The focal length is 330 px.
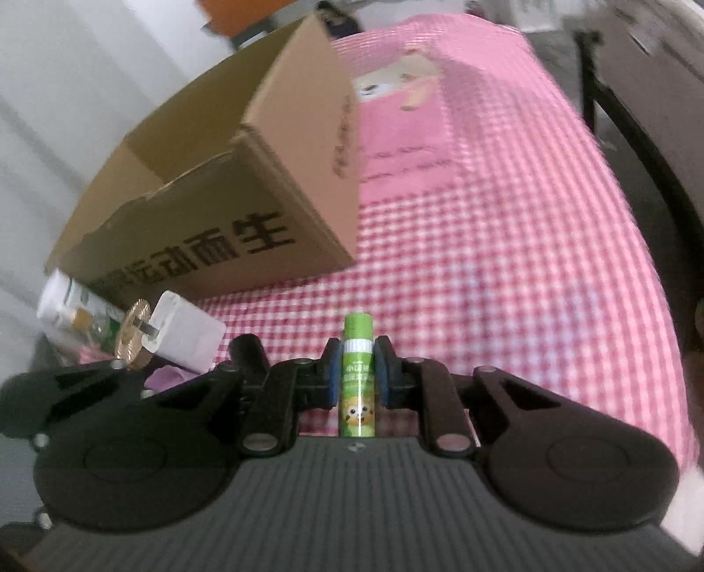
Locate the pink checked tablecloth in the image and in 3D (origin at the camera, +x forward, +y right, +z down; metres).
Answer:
(505, 273), at (0.165, 0.080, 0.000)

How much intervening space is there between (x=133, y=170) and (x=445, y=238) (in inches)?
16.44

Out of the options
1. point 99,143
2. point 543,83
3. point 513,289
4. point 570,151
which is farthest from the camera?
point 99,143

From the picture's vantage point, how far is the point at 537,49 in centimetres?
101.9

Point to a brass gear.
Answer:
(133, 334)

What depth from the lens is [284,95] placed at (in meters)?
0.155

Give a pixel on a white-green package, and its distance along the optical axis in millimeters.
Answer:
(74, 303), 215 millimeters

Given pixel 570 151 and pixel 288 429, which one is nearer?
pixel 288 429

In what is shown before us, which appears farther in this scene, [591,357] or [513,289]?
[513,289]

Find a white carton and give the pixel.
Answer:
[185, 334]

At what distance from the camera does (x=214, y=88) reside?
300mm

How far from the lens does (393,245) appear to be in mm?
204

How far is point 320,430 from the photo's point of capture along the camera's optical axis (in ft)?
0.530

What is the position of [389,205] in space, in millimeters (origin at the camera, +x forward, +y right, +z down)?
(223, 23, -47)

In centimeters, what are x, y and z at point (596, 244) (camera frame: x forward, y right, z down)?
(14.8, 13.4, -1.7)

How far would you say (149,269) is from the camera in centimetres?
21.1

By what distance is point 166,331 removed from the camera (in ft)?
0.604

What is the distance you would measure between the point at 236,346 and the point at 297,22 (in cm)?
28.4

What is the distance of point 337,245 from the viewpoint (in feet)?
0.621

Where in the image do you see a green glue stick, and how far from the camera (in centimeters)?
(357,374), 13.7 centimeters

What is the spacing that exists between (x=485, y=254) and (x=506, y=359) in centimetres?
6.1

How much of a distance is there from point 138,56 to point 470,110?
1.548 metres
